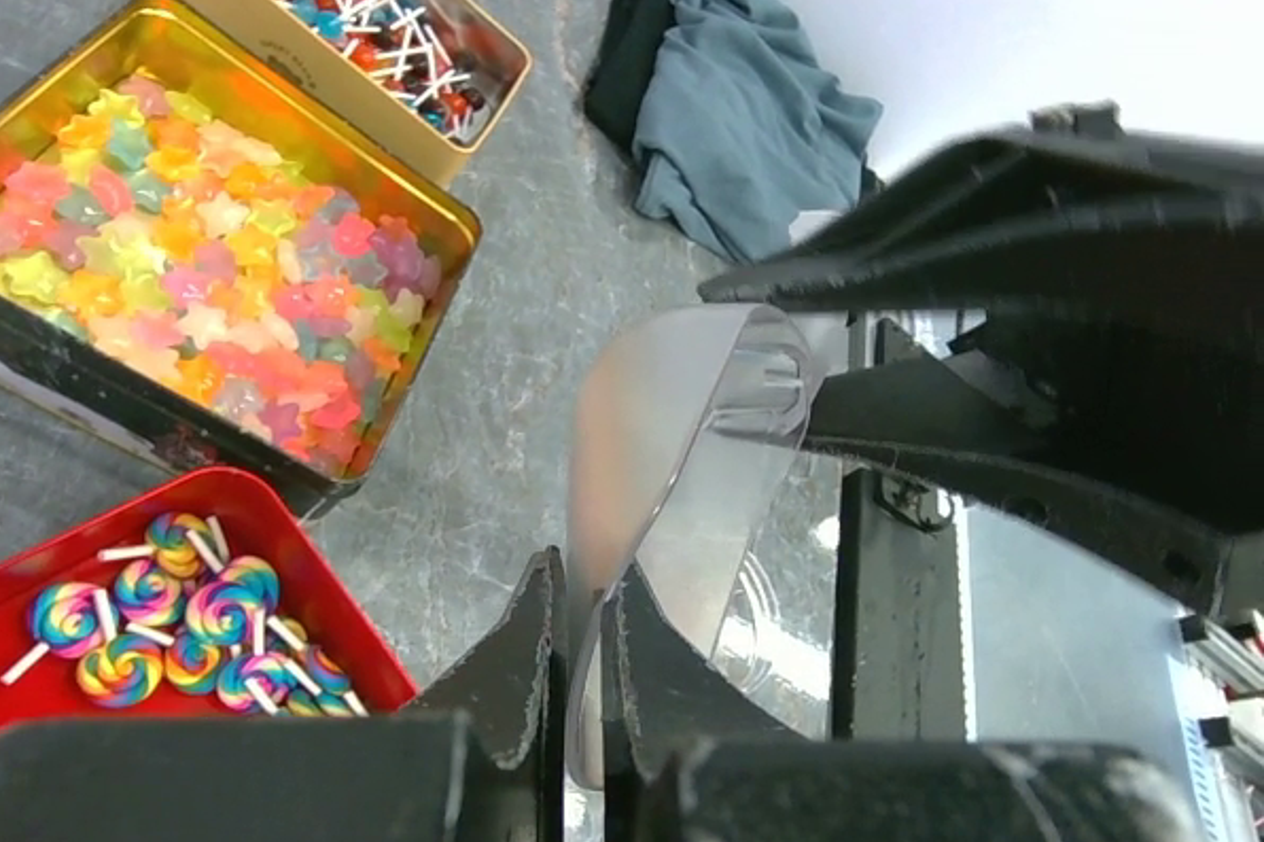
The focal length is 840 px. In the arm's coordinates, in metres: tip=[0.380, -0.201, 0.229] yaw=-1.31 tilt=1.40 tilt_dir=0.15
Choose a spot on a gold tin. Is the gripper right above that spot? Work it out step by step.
Gold tin: pixel (242, 1)
Going straight down, the gripper lands at: (588, 569)
Error right in the image ≈ -0.085 m
Error up in the image ≈ 0.323 m
Image right, in the arm's axes = (cos(yaw), sin(yaw)) = (cos(-1.31), sin(-1.31)) = (0.258, -0.966)
Image up, in the arm's axes = (-sin(yaw), cos(yaw)) = (0.966, 0.258)
Move = error right * image right + error up * image up = -0.085 * (0.258, -0.966) + 0.323 * (0.966, 0.258) = (0.290, 0.165) m
New position = tip + move = (0.380, -0.201) + (0.290, 0.165) = (0.670, -0.036) m
Distance to move = sqrt(0.290^2 + 0.165^2) = 0.334 m
Lined up (within 0.02 m)? 0.334 >= 0.02, so no
